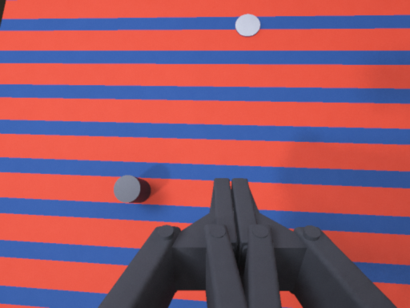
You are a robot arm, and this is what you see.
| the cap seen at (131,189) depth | 0.180 meters |
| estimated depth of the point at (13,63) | 0.239 meters |
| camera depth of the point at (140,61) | 0.230 meters |
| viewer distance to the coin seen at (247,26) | 0.226 meters |
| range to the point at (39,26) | 0.244 meters |
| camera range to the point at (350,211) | 0.193 meters |
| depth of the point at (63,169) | 0.216 meters |
